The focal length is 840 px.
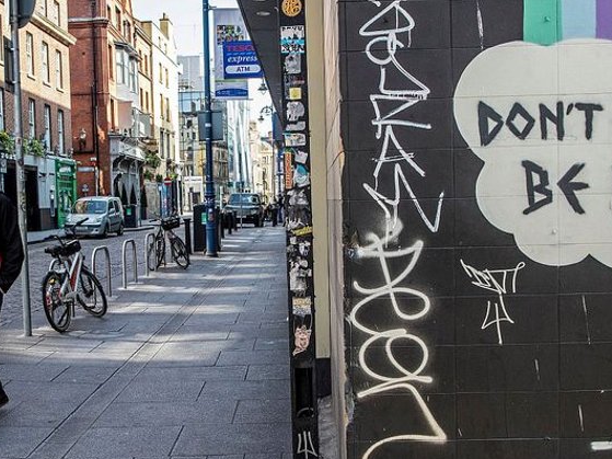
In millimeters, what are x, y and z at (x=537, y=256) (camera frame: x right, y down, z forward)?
(854, 102, 3146)

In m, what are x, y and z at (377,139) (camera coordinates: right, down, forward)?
(0.26, -0.33, 3.11)

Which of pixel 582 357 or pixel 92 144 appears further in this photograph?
pixel 92 144

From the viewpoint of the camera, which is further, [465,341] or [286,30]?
[286,30]

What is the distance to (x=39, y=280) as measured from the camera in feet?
51.0

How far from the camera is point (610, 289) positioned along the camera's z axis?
3.15 m

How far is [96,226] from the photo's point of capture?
1262 inches

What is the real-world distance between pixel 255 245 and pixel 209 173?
501cm

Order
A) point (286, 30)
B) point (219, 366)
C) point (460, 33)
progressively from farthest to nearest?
point (219, 366), point (286, 30), point (460, 33)

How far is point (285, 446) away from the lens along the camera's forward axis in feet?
16.5

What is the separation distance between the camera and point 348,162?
3128mm

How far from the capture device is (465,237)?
3139 mm

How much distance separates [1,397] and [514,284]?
163 inches

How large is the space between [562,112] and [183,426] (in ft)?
11.2

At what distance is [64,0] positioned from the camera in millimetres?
44417

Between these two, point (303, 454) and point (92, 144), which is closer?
point (303, 454)

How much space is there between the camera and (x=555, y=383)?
3.17m

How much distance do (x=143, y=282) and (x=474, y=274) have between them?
12.1 m

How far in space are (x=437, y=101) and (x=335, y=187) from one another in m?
0.69

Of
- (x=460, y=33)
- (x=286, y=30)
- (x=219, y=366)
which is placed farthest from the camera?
(x=219, y=366)

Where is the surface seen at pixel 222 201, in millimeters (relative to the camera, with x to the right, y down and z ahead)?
(-3209, -1095, 32141)

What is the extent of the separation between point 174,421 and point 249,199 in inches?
1631

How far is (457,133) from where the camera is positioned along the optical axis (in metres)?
3.12
